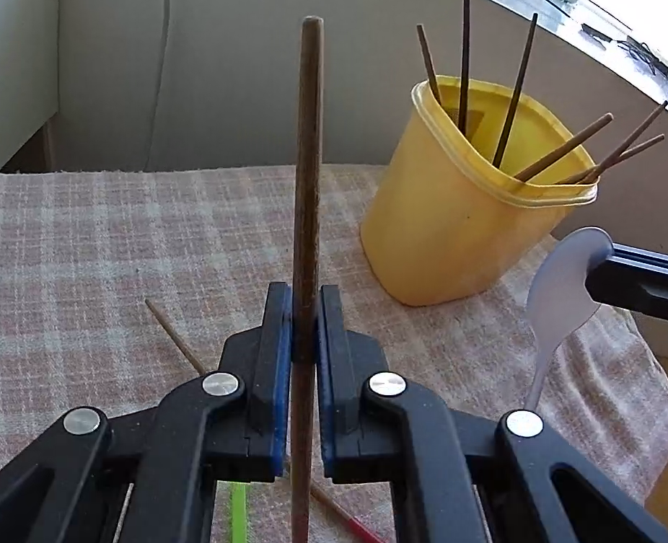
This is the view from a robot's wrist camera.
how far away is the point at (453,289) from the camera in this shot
Estimated at 327 millimeters.

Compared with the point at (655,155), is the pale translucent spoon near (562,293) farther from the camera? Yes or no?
no

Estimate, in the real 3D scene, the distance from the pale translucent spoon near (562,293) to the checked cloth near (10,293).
My estimate is 288 millimeters.

